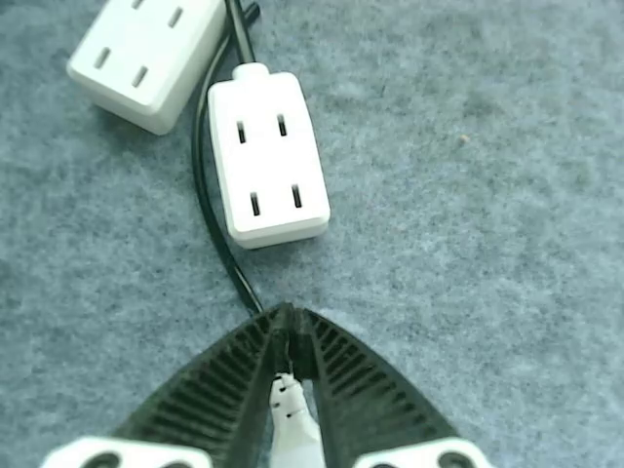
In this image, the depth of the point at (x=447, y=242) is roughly 14.5 cm.
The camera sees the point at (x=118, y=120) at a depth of 14.7 cm.
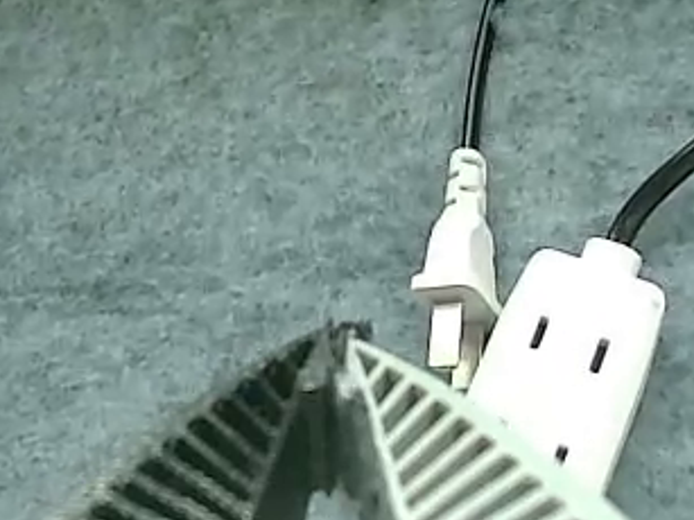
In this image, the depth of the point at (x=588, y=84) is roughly 23.1 cm.
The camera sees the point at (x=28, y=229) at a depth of 26.1 cm.
